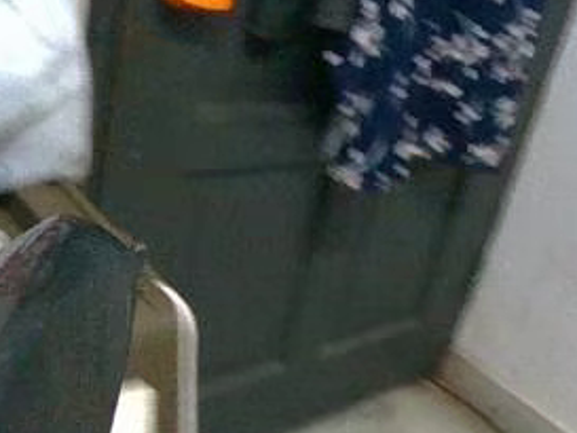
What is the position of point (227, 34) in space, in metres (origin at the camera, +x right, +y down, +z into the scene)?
(-0.067, -0.199, 0.958)

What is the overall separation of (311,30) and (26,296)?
3.217 ft

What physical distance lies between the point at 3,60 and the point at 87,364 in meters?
0.355

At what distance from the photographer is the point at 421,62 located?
1037 mm

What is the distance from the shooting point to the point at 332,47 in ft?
3.172

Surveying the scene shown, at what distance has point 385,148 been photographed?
1.030 metres

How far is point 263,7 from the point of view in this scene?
95.4cm

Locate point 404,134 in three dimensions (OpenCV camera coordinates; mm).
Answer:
(142, -100, 1053)

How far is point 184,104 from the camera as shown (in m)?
0.968

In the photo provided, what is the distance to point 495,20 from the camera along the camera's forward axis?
113.0 centimetres

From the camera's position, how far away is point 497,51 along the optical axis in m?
1.154

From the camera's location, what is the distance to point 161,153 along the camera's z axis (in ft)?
3.220

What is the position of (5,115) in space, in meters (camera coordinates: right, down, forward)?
(-0.134, -0.048, 0.419)

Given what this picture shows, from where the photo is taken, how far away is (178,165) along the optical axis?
100.7 cm

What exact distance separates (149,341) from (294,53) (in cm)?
71.1

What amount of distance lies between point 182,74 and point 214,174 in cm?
14.5

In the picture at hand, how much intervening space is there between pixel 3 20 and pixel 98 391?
36.0cm
